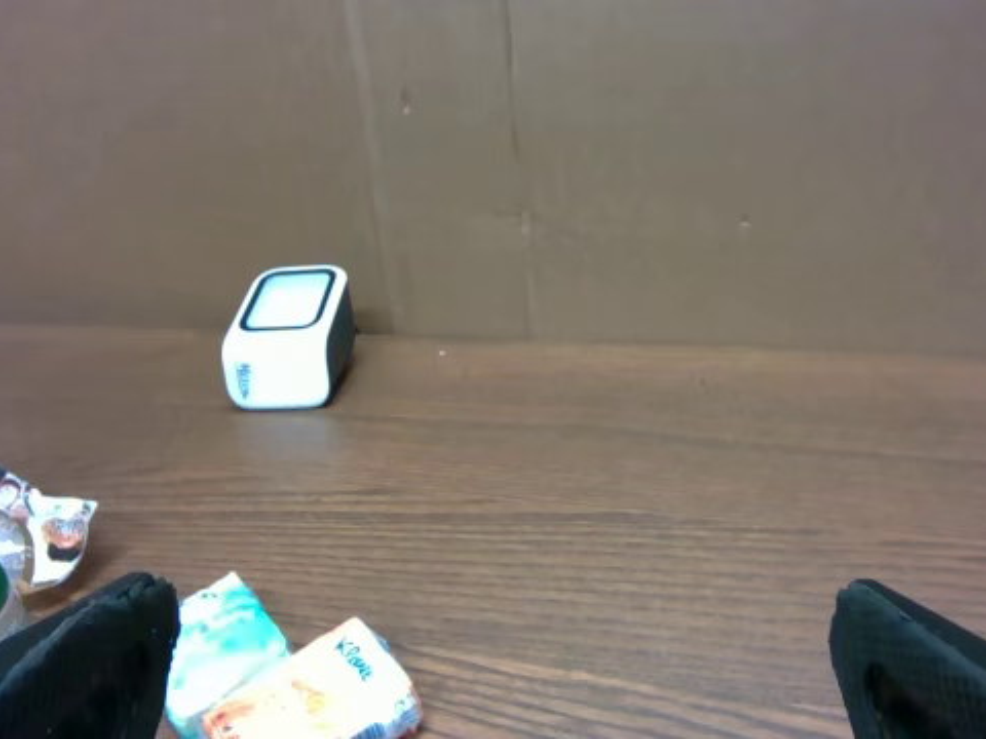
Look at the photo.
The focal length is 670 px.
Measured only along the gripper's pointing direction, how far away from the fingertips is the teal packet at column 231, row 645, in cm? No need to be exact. 14 cm
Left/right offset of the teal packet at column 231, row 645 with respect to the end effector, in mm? left 126 mm
